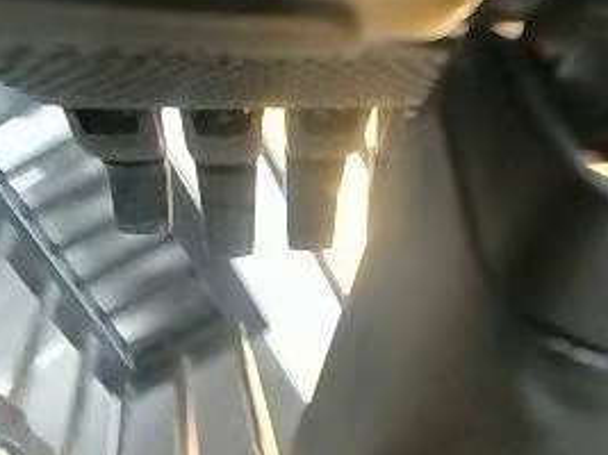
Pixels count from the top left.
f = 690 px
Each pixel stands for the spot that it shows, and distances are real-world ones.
| direct distance point 593,335–point 456,260 | 1.1 cm |
| direct distance point 549,426–point 486,369 | 0.6 cm |
| direct distance point 367,265–point 538,290 | 1.8 cm |
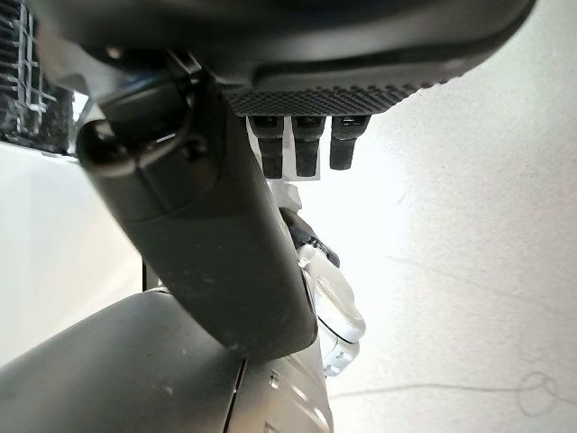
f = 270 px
| direct distance point 297,193–point 473,398 | 60.0 cm |
| direct distance point 370,249–point 227,133 | 60.0 cm |
| direct distance point 499,415–point 403,251 | 42.1 cm |
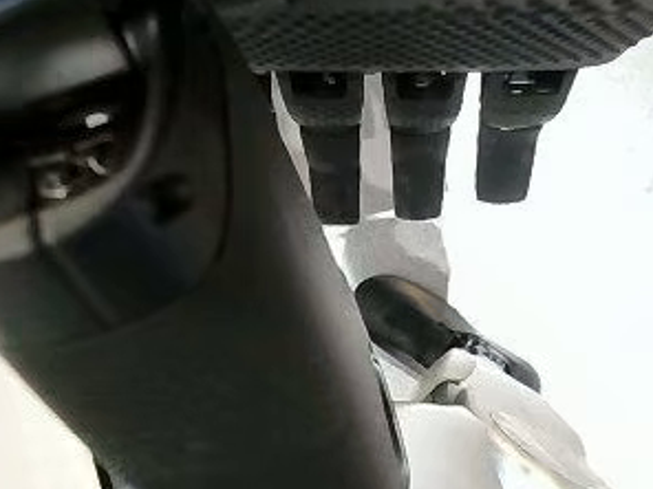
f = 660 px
| direct distance point 234,34–point 440,276 | 56.2 cm |
| direct distance point 640,368–point 598,344 | 4.4 cm |
| direct distance point 579,188–point 594,413 | 20.9 cm |
